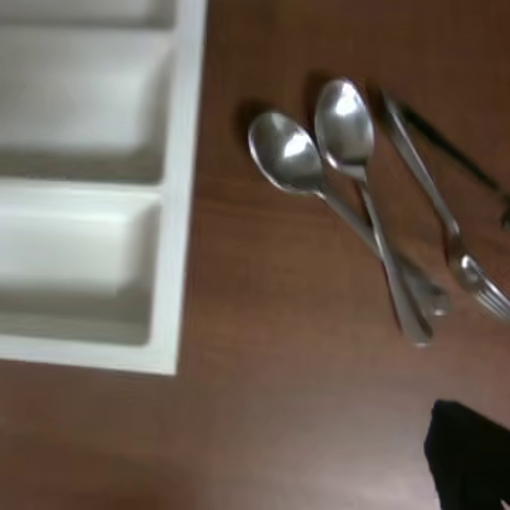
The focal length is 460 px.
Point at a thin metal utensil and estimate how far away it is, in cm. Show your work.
Position in the image: (472, 278)
Opposite edges: (387, 127), (502, 319)
Apparent size = √((502 − 387)² + (319 − 127)²) = 224 px
Actual size ≈ 16.1 cm
Depth = focal length × actual size ÷ apparent size = 460 × 16.1 ÷ 224 = 33.1 cm
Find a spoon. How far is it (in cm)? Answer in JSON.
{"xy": [284, 149], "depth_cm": 33.0}
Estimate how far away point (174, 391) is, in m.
0.333
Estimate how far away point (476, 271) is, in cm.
32.8
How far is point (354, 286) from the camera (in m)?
0.331
